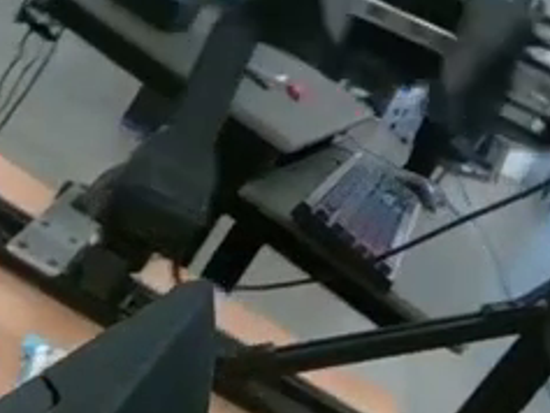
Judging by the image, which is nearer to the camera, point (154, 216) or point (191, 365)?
point (191, 365)

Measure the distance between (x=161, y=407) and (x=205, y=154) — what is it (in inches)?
22.81

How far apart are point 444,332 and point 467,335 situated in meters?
0.020

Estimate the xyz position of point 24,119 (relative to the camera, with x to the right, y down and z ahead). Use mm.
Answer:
(-947, -333, 2875)

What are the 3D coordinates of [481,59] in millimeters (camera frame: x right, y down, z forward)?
(77, -55, 276)

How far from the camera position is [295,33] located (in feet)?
1.023

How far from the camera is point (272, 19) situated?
32.7 cm

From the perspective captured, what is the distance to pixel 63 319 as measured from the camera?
0.651 m

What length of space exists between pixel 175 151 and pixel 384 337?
24.2 cm

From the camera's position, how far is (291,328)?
0.862 metres

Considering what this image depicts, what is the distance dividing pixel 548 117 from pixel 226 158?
2.177 ft

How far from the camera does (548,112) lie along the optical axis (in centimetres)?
33.1

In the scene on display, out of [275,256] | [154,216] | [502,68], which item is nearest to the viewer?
[502,68]

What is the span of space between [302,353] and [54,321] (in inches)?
8.40

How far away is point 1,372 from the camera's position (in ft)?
1.835

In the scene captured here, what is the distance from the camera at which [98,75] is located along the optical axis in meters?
3.750

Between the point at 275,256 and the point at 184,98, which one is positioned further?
the point at 275,256

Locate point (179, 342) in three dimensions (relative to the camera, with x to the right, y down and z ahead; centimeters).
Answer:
(-1.1, 1.6, 8.8)

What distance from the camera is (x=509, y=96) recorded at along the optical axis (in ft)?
1.065

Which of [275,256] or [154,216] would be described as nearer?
[154,216]

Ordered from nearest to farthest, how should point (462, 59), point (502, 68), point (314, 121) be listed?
point (462, 59)
point (502, 68)
point (314, 121)

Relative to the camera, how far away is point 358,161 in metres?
1.272

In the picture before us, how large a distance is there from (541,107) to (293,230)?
2.066ft
